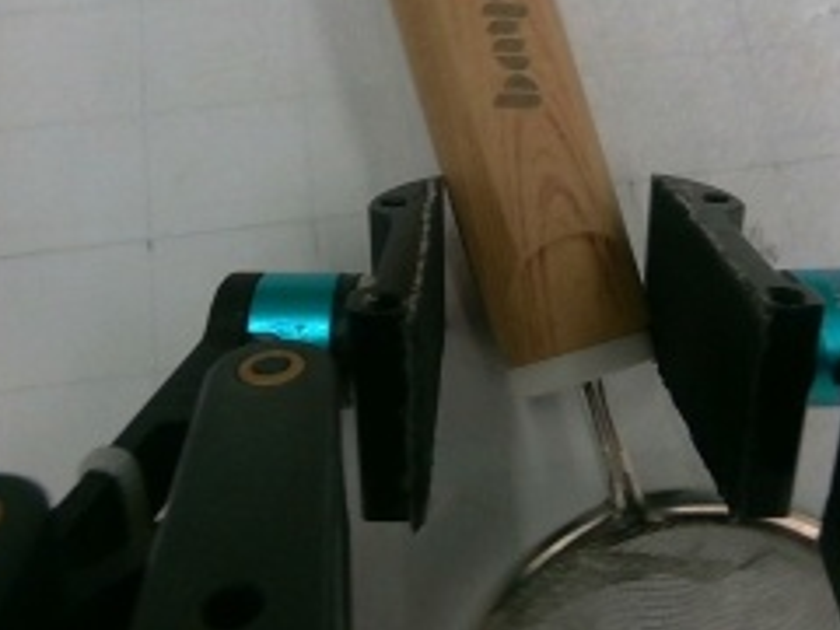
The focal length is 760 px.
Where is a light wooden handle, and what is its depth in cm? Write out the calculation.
Position in the image: (509, 78)
Edges: (422, 101), (573, 55)
Size in pixels = √((573 − 422)² + (101 − 55)²) = 158 px
Real size ≈ 1.9 cm
Depth = focal length × real size / size in pixels = 760 × 1.9 / 158 = 9.1 cm
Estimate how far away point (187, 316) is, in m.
0.110
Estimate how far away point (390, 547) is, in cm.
10.4
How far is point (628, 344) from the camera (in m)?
0.090
